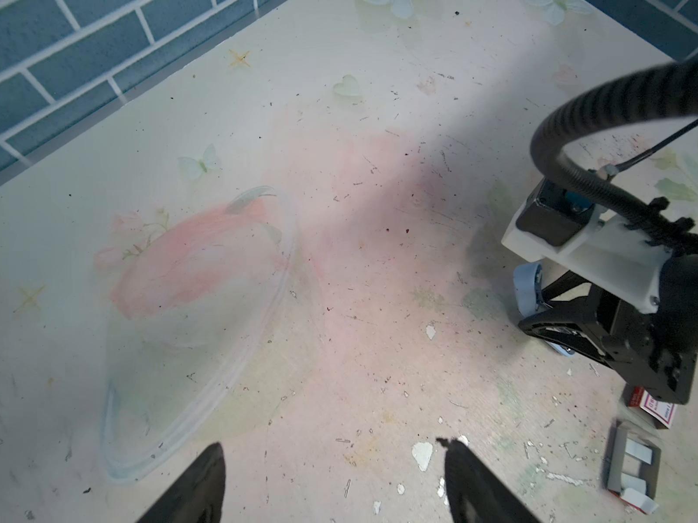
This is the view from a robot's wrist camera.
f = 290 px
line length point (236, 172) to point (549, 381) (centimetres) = 37
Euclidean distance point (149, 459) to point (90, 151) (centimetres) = 30
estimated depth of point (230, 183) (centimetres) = 31
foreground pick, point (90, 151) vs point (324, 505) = point (324, 505)
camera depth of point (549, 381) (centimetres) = 28
